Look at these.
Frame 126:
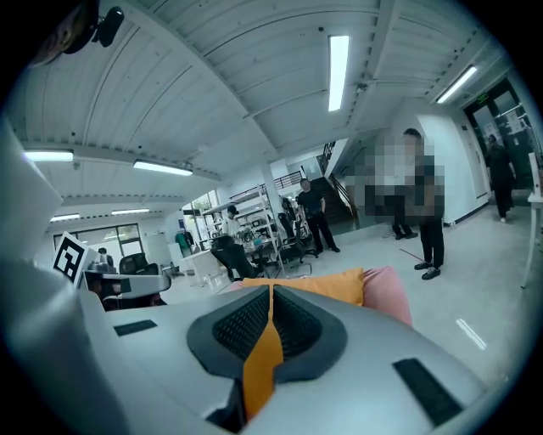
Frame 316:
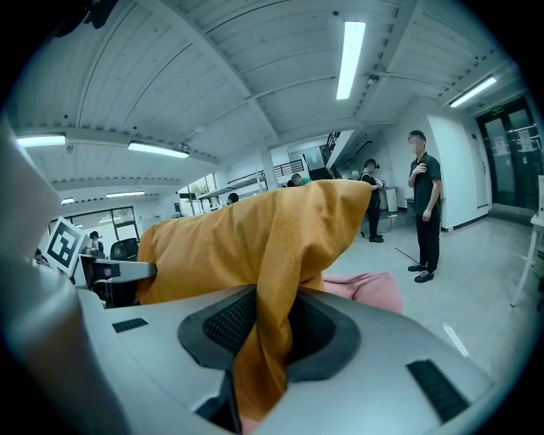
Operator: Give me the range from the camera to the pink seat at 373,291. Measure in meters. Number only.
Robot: 0.27
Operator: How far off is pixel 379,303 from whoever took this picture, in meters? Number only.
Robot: 0.23
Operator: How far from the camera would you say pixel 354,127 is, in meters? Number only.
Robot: 2.44
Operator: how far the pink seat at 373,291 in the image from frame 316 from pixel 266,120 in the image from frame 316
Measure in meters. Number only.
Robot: 2.67
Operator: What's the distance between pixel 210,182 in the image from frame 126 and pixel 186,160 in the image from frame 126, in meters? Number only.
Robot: 1.31
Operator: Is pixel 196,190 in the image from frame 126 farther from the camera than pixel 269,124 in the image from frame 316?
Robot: Yes
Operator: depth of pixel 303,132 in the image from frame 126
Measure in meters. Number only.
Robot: 2.64
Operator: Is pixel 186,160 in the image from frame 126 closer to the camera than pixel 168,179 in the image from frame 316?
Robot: Yes
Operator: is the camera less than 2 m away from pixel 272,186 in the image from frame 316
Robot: No
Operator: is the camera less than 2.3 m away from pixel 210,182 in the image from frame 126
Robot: No
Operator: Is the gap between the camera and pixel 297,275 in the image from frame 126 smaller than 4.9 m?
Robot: Yes
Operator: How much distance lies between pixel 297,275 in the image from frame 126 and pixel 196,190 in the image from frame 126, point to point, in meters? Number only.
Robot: 4.03
